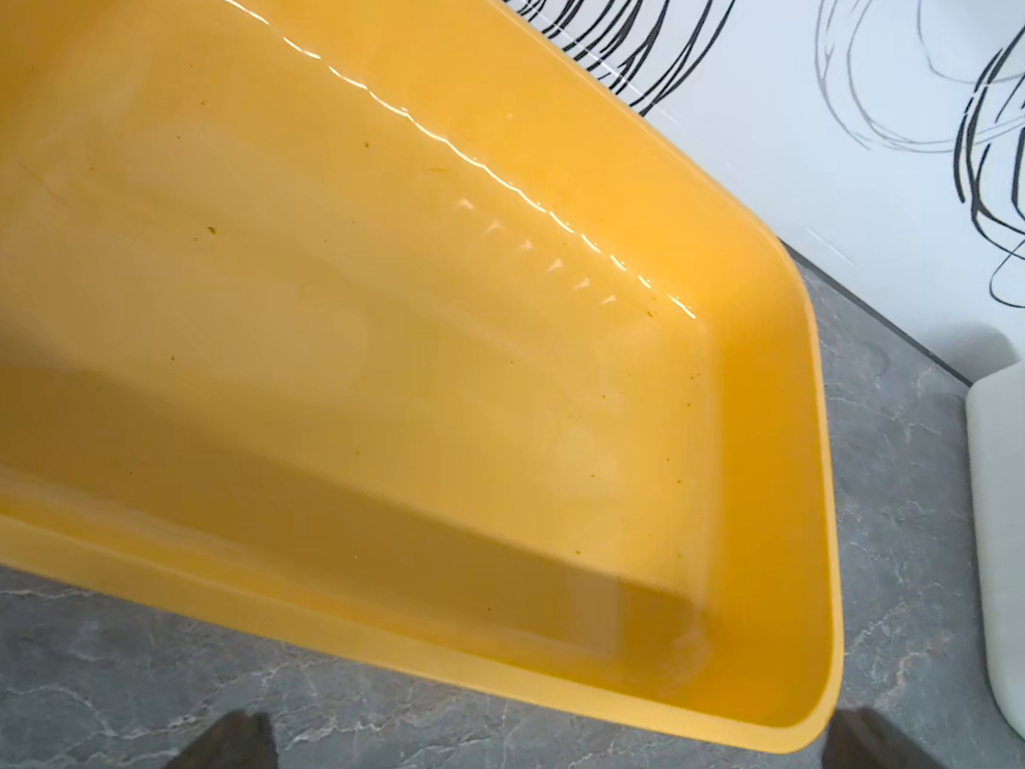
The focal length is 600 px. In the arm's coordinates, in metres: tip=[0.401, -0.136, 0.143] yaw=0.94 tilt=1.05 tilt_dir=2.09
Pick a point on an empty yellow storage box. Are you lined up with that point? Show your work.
Empty yellow storage box: at (252, 319)
Where the gripper would land if it went straight down: (306, 717)
Error right in the image ≈ -0.043 m
Error up in the image ≈ 0.126 m
Image right, in the arm's axes = (cos(yaw), sin(yaw)) = (cos(0.94), sin(0.94)) = (0.590, 0.808)
Image up, in the arm's axes = (-sin(yaw), cos(yaw)) = (-0.808, 0.590)
Move = error right · image right + error up · image up = -0.043 · (0.590, 0.808) + 0.126 · (-0.808, 0.590) = (-0.127, 0.040) m
Goal = tip + move = (0.401, -0.136) + (-0.127, 0.040) = (0.274, -0.096) m
Distance to move = √((-0.127)² + 0.040²) = 0.133 m
Lined up (within 0.02 m)? 0.133 ≥ 0.02, so no
